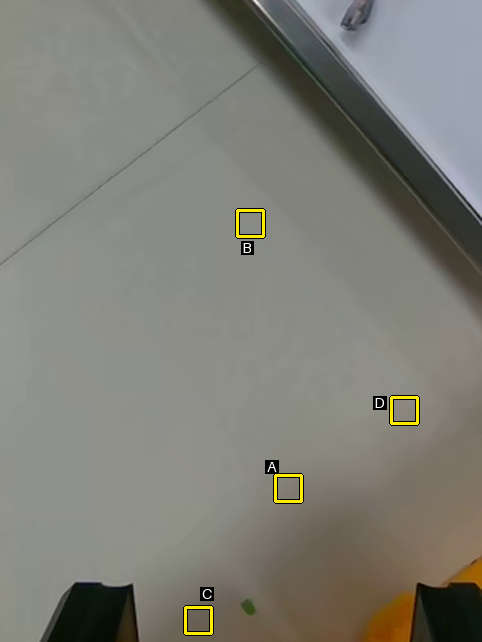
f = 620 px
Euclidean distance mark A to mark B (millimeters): 120
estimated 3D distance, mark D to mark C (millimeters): 136
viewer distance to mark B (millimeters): 263
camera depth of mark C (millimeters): 291
